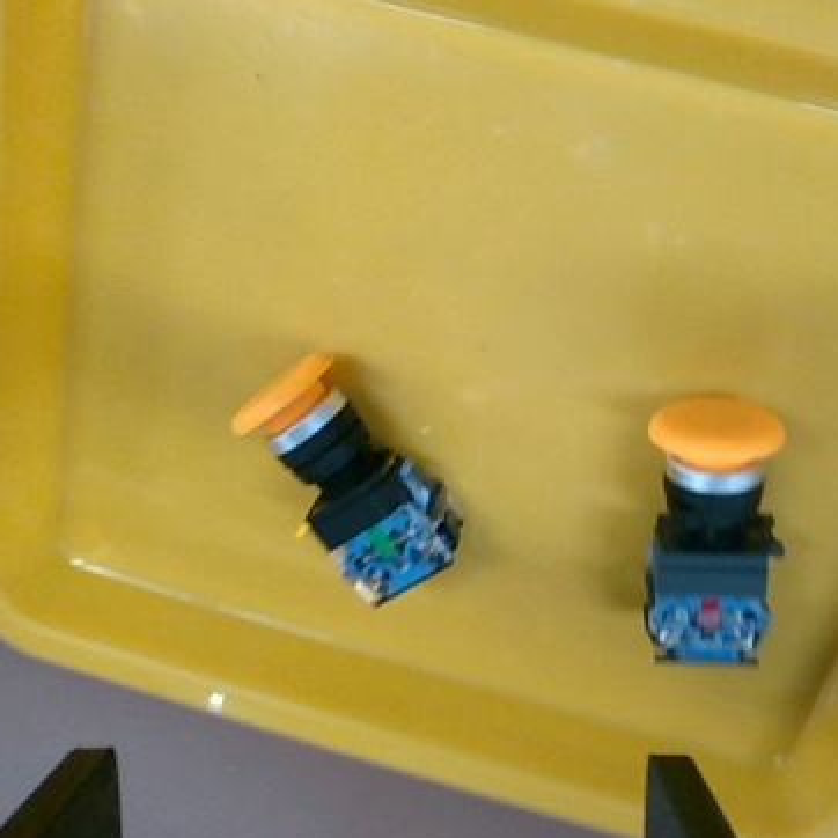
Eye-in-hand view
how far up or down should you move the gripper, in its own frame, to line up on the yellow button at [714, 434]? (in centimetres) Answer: 5.2 centimetres up
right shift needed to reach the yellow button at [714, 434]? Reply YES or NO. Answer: YES
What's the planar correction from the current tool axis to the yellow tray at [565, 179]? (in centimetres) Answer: 4.6 centimetres right; 12.7 centimetres up
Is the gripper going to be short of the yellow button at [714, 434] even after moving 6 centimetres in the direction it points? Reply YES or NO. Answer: YES
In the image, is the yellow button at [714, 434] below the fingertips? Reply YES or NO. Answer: NO
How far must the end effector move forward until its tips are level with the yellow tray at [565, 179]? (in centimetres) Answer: 11.6 centimetres
